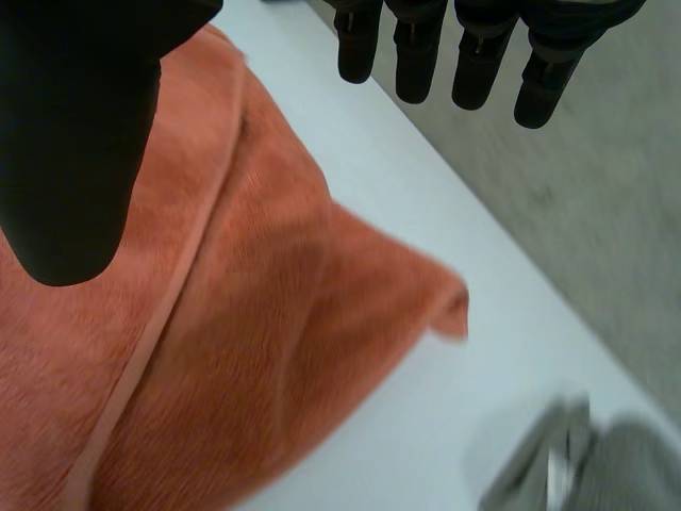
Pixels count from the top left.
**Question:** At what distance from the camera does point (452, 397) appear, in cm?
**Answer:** 31.3

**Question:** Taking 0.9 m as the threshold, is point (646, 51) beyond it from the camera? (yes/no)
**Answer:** no

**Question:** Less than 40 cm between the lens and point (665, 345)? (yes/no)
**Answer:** no

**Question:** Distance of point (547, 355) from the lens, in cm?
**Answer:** 44.2

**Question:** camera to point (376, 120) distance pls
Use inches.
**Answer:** 23.1

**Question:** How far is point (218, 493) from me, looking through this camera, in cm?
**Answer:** 17.9

